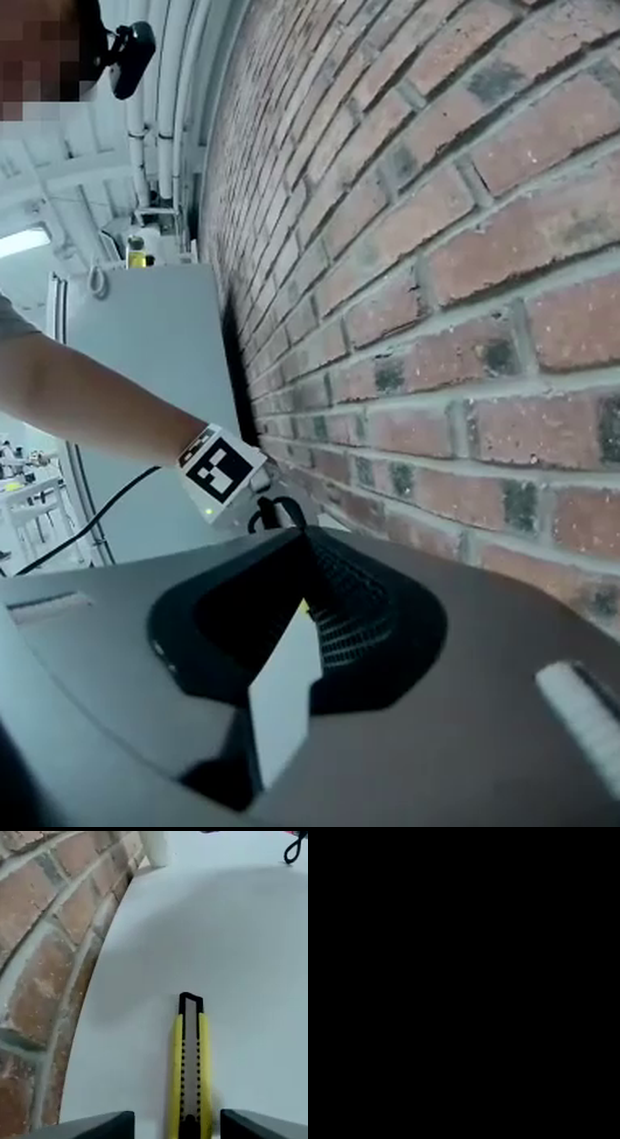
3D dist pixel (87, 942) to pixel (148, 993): 0.13 metres.
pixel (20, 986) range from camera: 0.13 metres.
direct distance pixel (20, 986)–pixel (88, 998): 0.08 metres.
